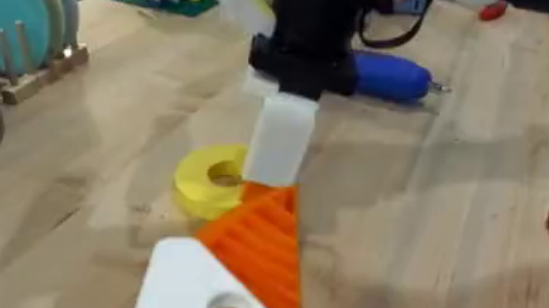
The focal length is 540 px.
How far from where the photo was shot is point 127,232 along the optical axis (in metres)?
0.415

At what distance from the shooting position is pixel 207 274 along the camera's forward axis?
14.1 cm

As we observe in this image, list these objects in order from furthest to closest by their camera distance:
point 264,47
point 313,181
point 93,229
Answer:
1. point 313,181
2. point 93,229
3. point 264,47

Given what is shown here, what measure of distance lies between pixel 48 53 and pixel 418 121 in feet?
1.300

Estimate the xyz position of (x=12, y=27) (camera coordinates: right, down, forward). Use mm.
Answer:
(-269, -130, 580)

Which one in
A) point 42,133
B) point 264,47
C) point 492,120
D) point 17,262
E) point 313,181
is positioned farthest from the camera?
point 492,120

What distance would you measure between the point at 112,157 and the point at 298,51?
0.775ft

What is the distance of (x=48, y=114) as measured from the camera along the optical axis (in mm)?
554

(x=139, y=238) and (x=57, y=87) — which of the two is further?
(x=57, y=87)

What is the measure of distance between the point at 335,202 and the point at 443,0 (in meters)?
0.584

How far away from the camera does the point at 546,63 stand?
2.317ft

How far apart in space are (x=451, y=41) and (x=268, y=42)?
496 mm

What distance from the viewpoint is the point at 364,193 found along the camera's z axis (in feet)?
1.515

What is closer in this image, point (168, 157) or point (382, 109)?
point (168, 157)

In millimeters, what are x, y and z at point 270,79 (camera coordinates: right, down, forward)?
(-2, -45, 334)

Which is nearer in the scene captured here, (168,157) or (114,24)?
(168,157)

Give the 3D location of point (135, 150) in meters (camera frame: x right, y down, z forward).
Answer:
(-0.127, -0.003, 0.508)

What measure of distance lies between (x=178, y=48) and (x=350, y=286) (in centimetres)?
43.4

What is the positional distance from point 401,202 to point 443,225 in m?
0.040

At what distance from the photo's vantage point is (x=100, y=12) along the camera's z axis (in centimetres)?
79.3

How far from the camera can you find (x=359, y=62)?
59.6cm

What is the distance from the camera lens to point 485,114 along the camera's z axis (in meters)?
0.584

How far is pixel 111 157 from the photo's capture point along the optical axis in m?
0.495
